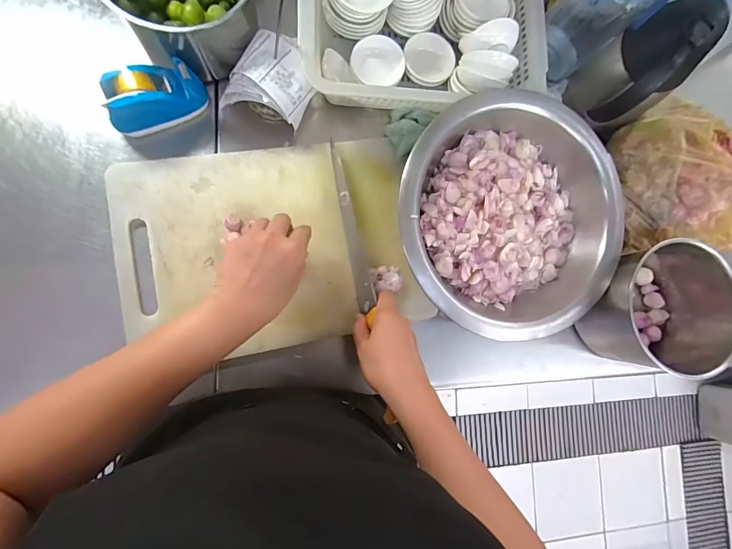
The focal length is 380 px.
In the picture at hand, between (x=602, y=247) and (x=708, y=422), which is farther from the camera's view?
(x=708, y=422)

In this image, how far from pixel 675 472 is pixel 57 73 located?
225.4 cm

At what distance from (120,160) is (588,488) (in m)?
1.849

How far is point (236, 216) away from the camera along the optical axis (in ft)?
1.549

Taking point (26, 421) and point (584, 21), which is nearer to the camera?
point (26, 421)

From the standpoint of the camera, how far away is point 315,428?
30.0cm

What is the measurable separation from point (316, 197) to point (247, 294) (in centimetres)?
19.3

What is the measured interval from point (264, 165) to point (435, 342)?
34.0 cm

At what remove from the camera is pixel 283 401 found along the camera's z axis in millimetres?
384

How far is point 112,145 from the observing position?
0.479 meters

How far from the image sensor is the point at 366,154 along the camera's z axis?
51.1cm

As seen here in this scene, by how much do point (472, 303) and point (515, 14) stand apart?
0.394 m

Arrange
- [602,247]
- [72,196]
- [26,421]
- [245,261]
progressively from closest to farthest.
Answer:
[26,421]
[245,261]
[72,196]
[602,247]

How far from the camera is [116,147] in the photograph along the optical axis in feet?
1.576

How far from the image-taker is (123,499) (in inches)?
7.15

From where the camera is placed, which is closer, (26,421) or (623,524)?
(26,421)

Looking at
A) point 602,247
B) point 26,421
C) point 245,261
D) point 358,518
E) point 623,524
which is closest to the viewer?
point 358,518

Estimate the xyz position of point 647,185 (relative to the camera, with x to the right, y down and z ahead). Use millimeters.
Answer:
(397, -127, 537)

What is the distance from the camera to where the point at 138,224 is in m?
0.472

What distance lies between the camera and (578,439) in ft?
4.981

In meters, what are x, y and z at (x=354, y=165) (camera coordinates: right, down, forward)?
(-0.015, -0.145, 0.507)

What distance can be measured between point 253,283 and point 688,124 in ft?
2.065

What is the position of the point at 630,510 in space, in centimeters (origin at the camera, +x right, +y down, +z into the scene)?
(105.3, 94.0, 151.4)
